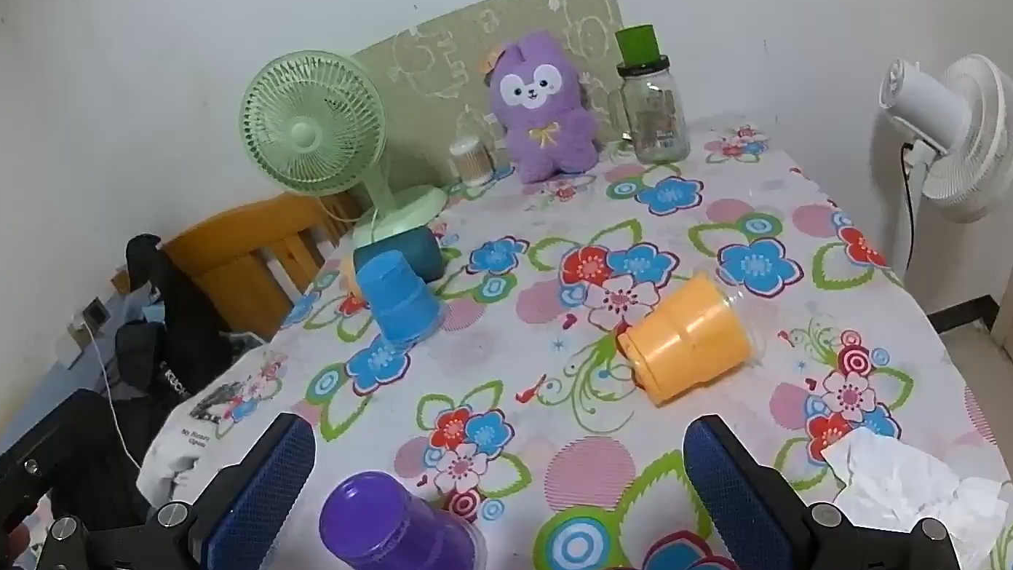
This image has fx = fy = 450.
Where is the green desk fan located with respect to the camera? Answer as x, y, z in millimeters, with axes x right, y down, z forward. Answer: (-244, -236, 524)
